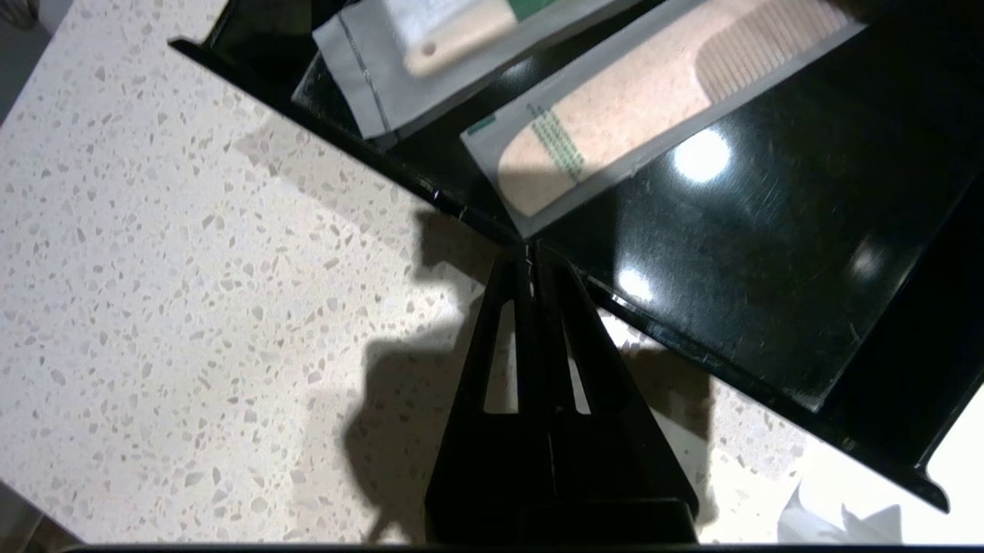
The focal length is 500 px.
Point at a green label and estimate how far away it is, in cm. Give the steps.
Pixel: (548, 129)
Edges: (533, 105), (579, 178)
Span in pixels = sqrt((579 - 533)^2 + (178 - 105)^2) = 86 px
True span ≈ 2.7 cm
Distance from the camera = focal length * true span / span in pixels = 500 * 2.7 / 86 = 15.7 cm
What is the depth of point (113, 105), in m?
0.188
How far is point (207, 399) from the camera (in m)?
0.180
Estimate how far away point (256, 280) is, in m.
0.179
